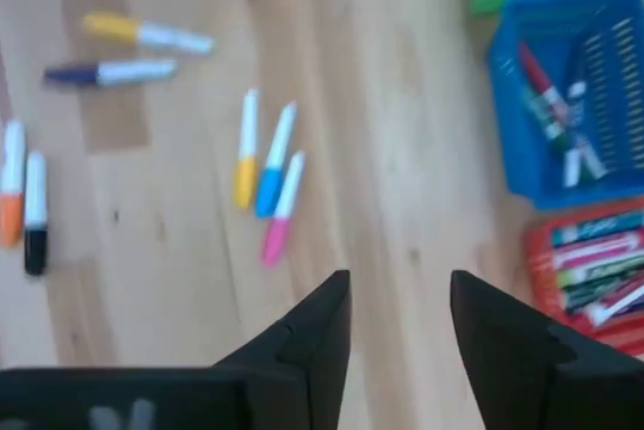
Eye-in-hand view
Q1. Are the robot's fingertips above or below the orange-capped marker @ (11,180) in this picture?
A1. Below

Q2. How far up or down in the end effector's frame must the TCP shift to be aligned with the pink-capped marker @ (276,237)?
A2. Down 63 millimetres

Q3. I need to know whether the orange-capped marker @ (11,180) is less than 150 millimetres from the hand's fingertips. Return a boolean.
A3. False

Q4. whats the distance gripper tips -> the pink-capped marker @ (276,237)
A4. About 204 millimetres

